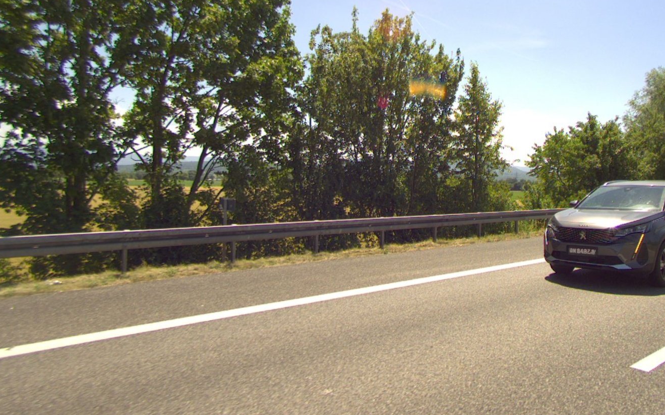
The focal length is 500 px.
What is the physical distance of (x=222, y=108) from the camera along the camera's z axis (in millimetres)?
15559

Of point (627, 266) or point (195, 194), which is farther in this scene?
point (195, 194)

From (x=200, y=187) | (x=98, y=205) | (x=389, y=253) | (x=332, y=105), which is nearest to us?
(x=389, y=253)

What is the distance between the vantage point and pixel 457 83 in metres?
17.8

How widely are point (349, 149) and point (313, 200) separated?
409 centimetres

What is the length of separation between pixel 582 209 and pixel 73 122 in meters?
10.4

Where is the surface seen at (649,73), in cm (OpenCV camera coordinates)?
(2330, -948, 3476)

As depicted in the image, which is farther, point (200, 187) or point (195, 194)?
point (200, 187)

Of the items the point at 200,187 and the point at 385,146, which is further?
the point at 385,146

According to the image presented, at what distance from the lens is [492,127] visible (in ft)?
63.9

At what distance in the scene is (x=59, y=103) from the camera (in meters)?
11.9

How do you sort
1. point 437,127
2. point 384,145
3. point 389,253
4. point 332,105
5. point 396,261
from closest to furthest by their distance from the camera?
point 396,261, point 389,253, point 332,105, point 384,145, point 437,127

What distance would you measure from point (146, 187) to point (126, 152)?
1.02 meters

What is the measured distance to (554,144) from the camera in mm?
25247

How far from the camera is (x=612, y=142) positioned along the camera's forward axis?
26135mm

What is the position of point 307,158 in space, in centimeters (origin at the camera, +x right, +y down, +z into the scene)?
(-70, -136, 1465)

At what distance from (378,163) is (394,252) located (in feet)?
22.0

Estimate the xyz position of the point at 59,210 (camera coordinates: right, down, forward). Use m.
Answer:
(-5.61, 0.05, 10.81)

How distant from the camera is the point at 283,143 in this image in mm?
14915

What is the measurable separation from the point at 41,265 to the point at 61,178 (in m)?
1.86

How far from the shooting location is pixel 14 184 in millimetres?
10657

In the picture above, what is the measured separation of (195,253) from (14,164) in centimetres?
411

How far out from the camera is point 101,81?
13141 mm
